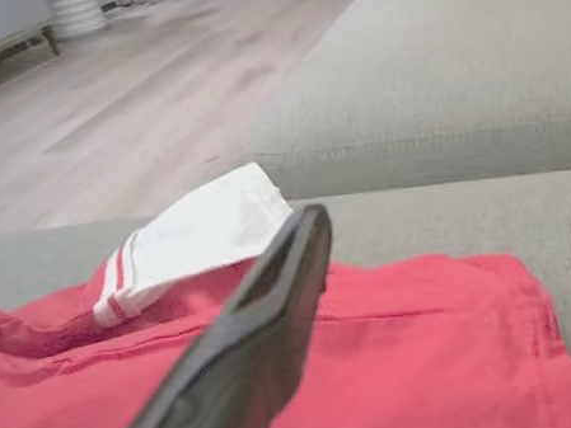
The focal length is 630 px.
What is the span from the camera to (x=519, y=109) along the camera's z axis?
0.557 m

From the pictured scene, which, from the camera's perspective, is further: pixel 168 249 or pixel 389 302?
pixel 168 249

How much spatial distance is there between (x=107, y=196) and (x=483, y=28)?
1.043 metres

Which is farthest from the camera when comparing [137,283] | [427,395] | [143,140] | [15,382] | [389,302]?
[143,140]

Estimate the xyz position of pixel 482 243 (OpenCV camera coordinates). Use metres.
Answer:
(0.104, 0.017, 0.326)

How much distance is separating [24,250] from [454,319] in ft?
1.165

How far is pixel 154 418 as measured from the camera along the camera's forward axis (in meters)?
0.074

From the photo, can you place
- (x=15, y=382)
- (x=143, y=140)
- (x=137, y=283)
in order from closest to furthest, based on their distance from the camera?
(x=15, y=382) → (x=137, y=283) → (x=143, y=140)

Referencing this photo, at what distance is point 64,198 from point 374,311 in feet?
4.762

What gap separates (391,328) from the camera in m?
0.234

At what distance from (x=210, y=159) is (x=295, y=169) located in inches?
37.71

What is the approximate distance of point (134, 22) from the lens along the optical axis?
3441mm

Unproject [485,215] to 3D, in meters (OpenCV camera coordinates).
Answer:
(0.115, 0.002, 0.354)

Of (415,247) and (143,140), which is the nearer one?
(415,247)

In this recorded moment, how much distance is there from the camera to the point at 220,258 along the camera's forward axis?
0.342 meters

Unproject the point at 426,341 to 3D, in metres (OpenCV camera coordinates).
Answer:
(0.051, 0.046, 0.225)

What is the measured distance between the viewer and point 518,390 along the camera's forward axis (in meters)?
0.193

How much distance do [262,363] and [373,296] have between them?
0.577 ft

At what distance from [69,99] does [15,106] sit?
0.721 feet

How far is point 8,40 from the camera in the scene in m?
2.823

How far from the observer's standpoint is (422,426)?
7.72 inches

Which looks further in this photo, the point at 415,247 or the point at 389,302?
the point at 415,247

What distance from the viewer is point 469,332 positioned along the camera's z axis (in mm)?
221
